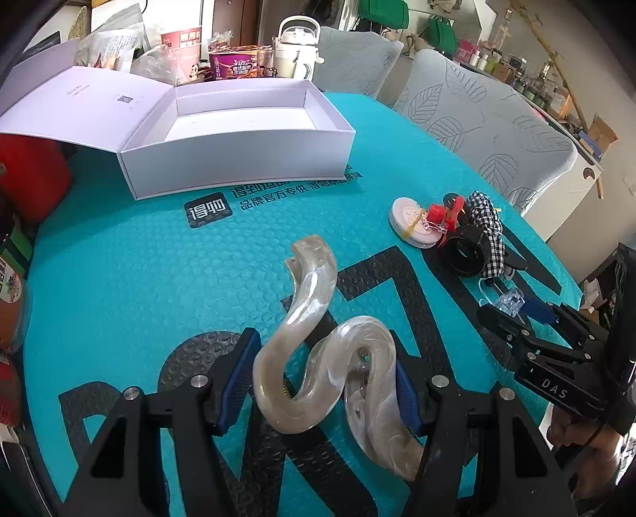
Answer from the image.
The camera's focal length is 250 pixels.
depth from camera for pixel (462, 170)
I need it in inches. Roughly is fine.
12 in, roughly.
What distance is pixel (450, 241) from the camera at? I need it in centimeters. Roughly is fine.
18 cm, roughly.
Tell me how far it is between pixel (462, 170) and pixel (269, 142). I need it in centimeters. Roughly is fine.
Close to 29 cm.
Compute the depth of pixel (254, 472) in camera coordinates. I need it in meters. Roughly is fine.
Pixel (254, 472) sits about 0.09 m away.
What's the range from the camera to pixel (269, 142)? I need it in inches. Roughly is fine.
Pixel (269, 142) sits about 7 in away.
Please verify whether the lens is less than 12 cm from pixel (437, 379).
Yes.
